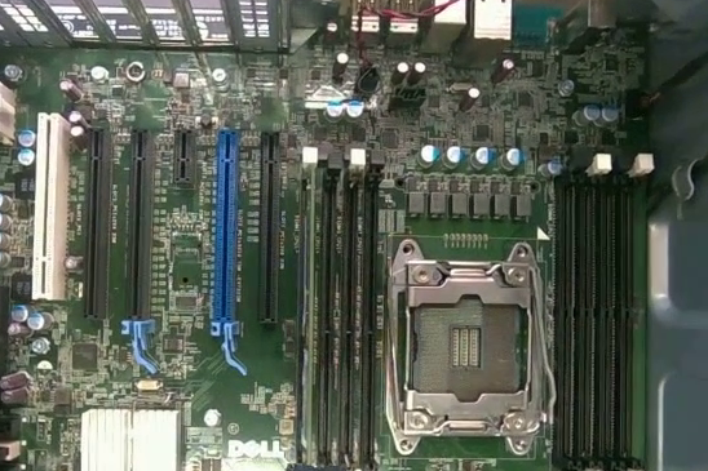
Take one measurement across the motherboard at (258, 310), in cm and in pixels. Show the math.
Real span ≈ 30.6 cm
Edge pixels: (12, 312), (642, 309)
Span in the image = √((642 − 12)² + (312 − 309)²) = 630 px
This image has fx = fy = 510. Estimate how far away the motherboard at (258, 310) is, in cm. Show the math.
Depth = focal length × real span ÷ span in the image = 510 × 30.6 ÷ 630 = 24.8 cm
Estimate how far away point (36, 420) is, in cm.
24.4
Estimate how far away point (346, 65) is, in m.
0.24
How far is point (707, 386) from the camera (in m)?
0.22
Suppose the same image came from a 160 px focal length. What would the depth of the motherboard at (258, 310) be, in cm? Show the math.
Depth = focal length × real span ÷ span in the image = 160 × 30.6 ÷ 630 = 7.8 cm
